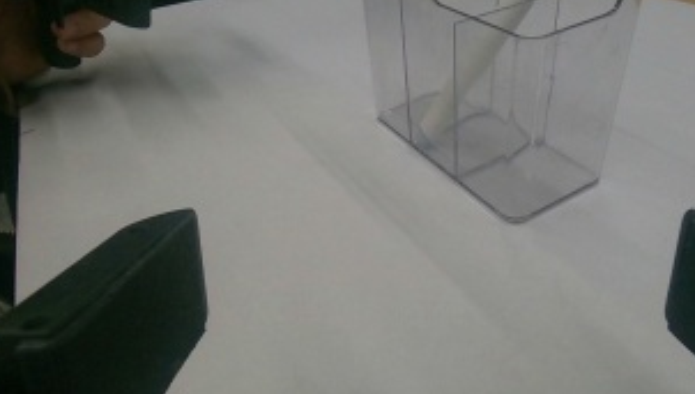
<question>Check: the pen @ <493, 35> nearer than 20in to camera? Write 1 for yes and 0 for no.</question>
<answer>1</answer>
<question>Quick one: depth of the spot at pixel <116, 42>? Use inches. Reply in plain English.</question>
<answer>About 18.4in from the camera.</answer>
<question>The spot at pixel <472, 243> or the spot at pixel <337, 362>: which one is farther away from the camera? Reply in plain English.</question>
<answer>Farther: the spot at pixel <472, 243></answer>
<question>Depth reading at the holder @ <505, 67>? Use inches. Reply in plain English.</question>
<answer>The holder @ <505, 67> sits about 7.2in away.</answer>
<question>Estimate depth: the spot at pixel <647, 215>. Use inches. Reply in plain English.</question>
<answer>I'd say 8.6in.</answer>
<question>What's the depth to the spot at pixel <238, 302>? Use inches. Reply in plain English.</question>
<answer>It's roughly 8.1in from the lens.</answer>
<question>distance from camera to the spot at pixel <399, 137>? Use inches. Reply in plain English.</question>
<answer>Somewhere near 11.5in.</answer>
